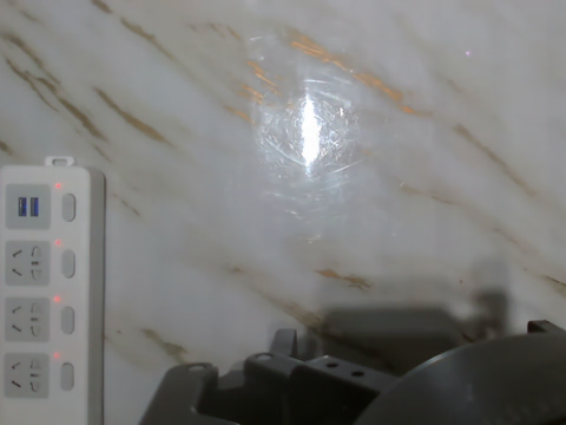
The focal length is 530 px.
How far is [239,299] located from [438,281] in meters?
0.161

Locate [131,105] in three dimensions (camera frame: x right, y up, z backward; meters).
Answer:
(-0.121, 0.085, -0.438)

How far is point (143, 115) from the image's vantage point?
0.437 m

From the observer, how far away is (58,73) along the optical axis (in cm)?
44.1

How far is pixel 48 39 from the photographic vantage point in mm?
442

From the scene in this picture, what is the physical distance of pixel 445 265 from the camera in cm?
42.2

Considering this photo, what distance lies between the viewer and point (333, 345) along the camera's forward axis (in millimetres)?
429

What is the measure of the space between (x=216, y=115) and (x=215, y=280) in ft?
0.436

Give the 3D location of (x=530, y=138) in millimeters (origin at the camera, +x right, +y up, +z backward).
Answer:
(197, 59, -416)

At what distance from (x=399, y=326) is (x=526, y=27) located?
259 mm

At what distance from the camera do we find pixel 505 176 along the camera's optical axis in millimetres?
418

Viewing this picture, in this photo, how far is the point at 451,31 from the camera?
41.9 cm

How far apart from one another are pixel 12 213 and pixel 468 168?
352 mm

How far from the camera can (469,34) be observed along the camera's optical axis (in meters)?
0.418

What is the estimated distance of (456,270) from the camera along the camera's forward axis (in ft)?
1.383

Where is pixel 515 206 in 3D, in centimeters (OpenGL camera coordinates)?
(18.7, 0.5, -41.7)

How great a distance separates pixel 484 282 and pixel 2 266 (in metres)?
0.371

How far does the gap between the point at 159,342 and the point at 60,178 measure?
0.487 feet
